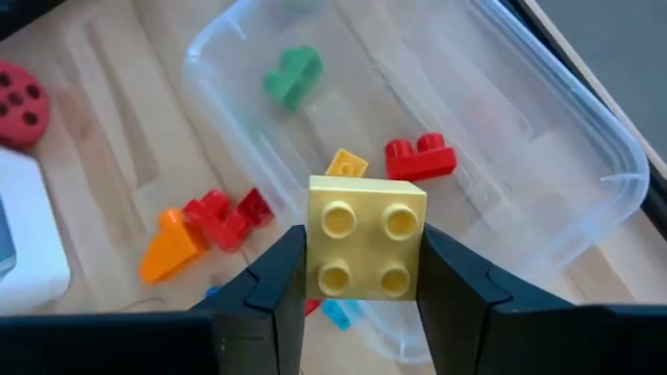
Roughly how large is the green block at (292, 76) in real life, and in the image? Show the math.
Real size ≈ 6.3 cm
Edge pixels: (276, 99), (312, 49)
Size in the image = sqrt((312 - 276)^2 + (99 - 49)^2) = 62 px
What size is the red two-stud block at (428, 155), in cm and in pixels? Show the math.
Real size ≈ 6.1 cm
Edge pixels: (386, 163), (454, 151)
Size in the image = sqrt((454 - 386)^2 + (163 - 151)^2) = 69 px
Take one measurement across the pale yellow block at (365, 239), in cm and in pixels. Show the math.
Real size ≈ 3.1 cm
Edge pixels: (307, 236), (420, 242)
Size in the image = sqrt((420 - 307)^2 + (242 - 236)^2) = 113 px
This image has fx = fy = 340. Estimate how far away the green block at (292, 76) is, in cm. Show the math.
Distance from the camera = focal length * real size / size in the image = 340 * 6.3 / 62 = 34.5 cm
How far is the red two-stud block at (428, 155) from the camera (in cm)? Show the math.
Distance from the camera = focal length * real size / size in the image = 340 * 6.1 / 69 = 30.1 cm
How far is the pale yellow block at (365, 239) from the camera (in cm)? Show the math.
Distance from the camera = focal length * real size / size in the image = 340 * 3.1 / 113 = 9.3 cm
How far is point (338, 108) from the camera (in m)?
0.364
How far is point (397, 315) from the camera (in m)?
0.327
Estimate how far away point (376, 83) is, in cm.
36.2
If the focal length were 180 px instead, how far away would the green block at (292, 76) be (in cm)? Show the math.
Distance from the camera = focal length * real size / size in the image = 180 * 6.3 / 62 = 18.3 cm
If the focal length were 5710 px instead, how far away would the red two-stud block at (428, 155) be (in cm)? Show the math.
Distance from the camera = focal length * real size / size in the image = 5710 * 6.1 / 69 = 504.8 cm
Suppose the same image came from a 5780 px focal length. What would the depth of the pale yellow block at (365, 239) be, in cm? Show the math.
Distance from the camera = focal length * real size / size in the image = 5780 * 3.1 / 113 = 158.6 cm
